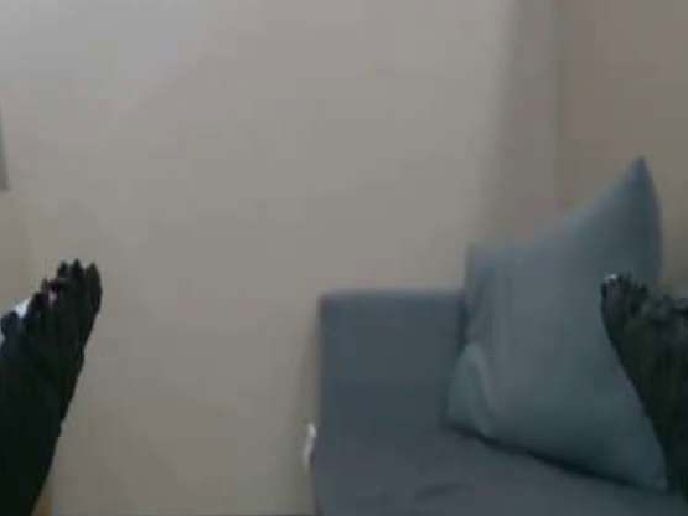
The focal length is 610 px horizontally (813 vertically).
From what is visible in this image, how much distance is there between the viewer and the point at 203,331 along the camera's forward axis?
5.978 ft

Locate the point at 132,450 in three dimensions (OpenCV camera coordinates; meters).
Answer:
(-0.647, 0.440, 1.777)

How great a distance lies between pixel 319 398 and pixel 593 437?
76.4 cm

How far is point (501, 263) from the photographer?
1.555 meters

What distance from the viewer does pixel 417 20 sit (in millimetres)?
1914

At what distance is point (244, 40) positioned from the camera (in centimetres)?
185.4

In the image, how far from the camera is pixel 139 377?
179.1 cm

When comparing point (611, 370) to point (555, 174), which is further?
point (555, 174)

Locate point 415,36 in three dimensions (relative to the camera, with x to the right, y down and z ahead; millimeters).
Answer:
(217, -512, 1913)

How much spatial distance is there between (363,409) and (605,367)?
27.24 inches

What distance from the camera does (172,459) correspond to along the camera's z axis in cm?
179.2

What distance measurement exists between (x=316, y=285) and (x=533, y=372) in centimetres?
73.3

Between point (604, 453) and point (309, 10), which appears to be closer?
point (604, 453)

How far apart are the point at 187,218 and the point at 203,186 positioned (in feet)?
0.292

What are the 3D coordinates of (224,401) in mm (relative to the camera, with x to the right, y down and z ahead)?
(-368, 330, 1822)

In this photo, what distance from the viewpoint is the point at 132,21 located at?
181.5cm

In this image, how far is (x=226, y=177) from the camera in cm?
184.2

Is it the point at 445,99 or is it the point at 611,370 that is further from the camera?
the point at 445,99

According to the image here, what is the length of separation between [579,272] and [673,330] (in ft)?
4.090

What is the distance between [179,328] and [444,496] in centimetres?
103.5

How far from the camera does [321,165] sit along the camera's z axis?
73.84 inches
